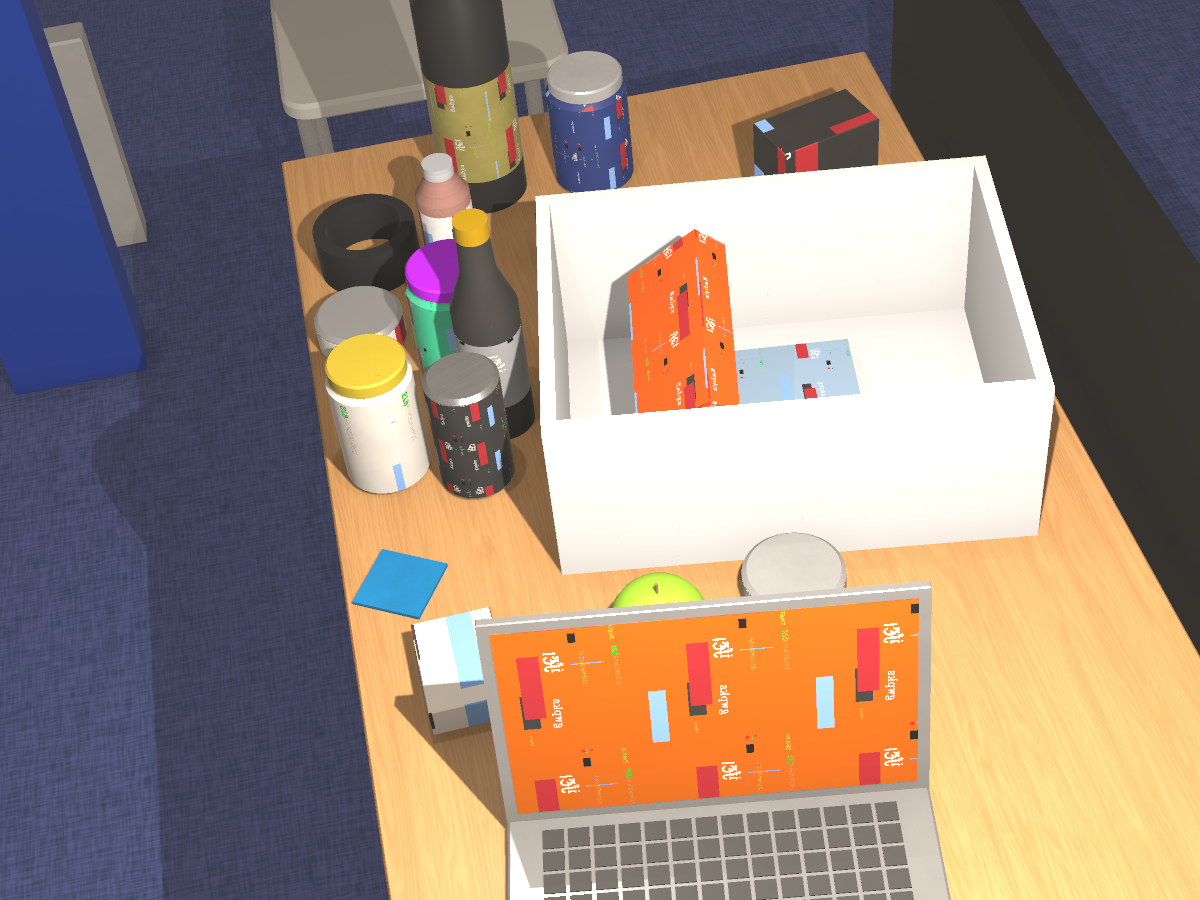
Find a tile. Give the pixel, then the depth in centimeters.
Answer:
(400, 584), 161.2 centimeters

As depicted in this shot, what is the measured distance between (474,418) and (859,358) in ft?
1.255

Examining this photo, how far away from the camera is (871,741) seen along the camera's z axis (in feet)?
4.552

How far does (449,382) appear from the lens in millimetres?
1609

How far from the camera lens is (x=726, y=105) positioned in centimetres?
206.1

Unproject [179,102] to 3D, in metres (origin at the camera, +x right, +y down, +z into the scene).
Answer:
(-0.814, -0.673, 3.693)

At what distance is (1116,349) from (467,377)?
1.825ft

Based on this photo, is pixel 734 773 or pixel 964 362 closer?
pixel 734 773

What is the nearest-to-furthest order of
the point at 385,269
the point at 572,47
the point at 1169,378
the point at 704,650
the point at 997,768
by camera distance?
the point at 704,650 → the point at 997,768 → the point at 1169,378 → the point at 385,269 → the point at 572,47

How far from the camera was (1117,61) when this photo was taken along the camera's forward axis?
138.97 inches

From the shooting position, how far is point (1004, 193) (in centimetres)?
184.7

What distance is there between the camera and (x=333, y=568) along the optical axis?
2.807 meters

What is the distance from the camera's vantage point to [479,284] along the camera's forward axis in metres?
1.614

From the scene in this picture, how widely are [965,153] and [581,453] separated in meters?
0.658

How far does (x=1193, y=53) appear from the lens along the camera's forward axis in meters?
3.528

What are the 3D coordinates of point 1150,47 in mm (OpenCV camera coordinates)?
(1025, -750, 3552)

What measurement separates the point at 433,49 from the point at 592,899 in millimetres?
856

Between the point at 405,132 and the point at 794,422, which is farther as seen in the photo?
the point at 405,132

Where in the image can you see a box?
[452,670]
